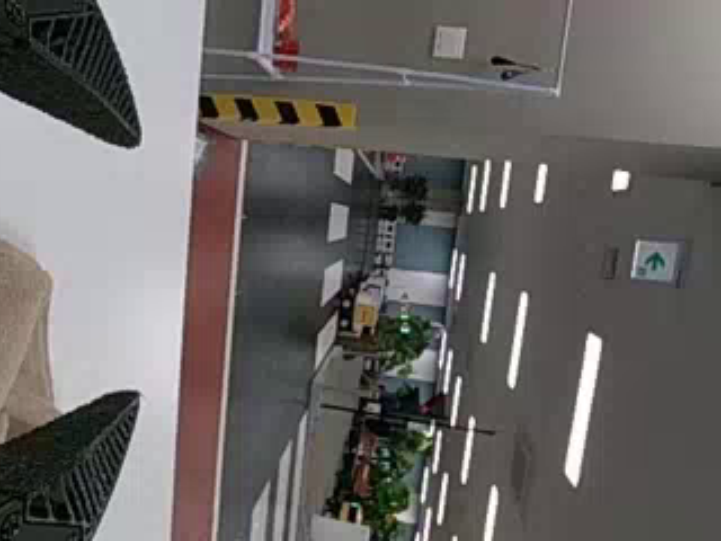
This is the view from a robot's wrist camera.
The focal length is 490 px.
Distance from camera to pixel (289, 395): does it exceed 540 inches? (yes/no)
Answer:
No.
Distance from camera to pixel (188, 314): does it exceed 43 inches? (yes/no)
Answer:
Yes.
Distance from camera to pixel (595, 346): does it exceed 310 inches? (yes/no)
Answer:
No.
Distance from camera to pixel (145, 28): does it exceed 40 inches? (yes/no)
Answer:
No.
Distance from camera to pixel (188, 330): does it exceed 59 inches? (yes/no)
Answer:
Yes.
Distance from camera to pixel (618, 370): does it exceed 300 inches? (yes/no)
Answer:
No.
